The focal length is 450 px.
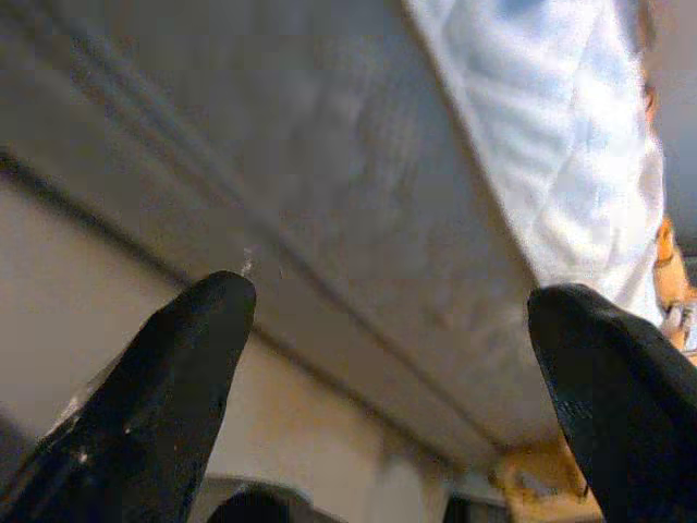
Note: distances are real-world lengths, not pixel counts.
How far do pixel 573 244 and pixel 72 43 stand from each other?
43.3 centimetres

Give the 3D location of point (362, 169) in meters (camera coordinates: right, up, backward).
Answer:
(0.007, 0.075, -0.363)

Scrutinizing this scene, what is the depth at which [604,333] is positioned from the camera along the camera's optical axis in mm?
75

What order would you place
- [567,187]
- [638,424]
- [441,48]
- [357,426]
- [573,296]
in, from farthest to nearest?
1. [357,426]
2. [567,187]
3. [441,48]
4. [573,296]
5. [638,424]

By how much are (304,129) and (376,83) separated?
0.075m

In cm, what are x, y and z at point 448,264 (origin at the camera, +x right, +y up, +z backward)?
(9.6, -0.3, -45.0)

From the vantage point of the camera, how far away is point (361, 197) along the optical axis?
15.52 inches

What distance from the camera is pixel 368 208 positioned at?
0.406 metres

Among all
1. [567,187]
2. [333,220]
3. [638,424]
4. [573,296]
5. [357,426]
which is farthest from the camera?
[357,426]

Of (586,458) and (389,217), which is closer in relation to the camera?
(586,458)

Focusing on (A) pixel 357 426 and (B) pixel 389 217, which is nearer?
(B) pixel 389 217

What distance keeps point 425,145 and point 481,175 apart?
1.98 inches

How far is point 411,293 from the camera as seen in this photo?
0.516 meters

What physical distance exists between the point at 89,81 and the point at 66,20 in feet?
0.191

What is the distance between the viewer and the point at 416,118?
0.305m

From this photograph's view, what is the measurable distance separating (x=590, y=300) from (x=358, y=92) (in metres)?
0.248

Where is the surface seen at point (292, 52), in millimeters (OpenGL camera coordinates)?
(-39, 134, -283)

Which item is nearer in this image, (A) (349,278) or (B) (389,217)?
(B) (389,217)

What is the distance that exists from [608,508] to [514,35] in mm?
253

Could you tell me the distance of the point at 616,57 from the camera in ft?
0.986

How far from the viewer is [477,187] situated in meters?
0.347

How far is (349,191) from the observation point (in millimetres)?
391

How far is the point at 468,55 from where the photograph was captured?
0.260 m
